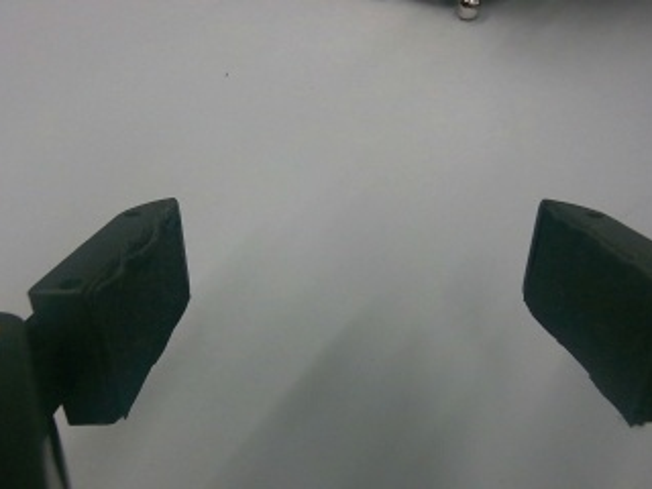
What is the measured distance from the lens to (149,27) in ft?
0.844

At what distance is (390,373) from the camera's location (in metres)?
0.127

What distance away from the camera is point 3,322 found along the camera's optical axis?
6.8 centimetres

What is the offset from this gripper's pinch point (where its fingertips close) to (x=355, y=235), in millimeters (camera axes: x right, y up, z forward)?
(5, -1, 50)

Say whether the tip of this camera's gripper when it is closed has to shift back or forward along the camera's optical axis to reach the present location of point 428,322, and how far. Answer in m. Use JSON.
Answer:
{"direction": "forward", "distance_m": 0.028}

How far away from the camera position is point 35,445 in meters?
0.049

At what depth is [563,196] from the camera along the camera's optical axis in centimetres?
16.0

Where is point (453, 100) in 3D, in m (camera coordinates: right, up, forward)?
(0.057, 0.064, 0.196)

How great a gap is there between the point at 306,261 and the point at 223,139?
3.02 inches

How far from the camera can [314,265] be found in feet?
0.496

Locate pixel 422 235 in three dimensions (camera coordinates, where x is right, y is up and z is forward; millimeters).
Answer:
(34, 3, 155)

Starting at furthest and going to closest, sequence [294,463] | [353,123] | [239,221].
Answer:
1. [353,123]
2. [239,221]
3. [294,463]

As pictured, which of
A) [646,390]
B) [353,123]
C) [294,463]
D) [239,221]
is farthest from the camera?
[353,123]

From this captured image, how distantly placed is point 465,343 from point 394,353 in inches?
0.84

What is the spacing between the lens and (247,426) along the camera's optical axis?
12.2 centimetres

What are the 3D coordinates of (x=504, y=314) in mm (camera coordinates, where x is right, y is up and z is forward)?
(55, -22, 135)

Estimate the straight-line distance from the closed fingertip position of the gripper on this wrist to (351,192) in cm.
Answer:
6.3

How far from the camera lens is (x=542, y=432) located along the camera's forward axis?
115 millimetres

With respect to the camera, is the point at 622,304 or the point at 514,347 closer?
the point at 622,304

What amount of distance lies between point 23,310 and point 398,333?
0.415 ft

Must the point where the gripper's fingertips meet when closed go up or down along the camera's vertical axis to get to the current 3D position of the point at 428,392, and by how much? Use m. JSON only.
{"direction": "down", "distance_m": 0.046}

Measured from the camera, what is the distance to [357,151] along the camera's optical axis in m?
0.182

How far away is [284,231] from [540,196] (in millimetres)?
94

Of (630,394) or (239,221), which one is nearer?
(630,394)

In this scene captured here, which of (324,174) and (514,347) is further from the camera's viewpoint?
(324,174)

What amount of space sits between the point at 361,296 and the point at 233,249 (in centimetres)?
4.9

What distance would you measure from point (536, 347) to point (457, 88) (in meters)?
0.124
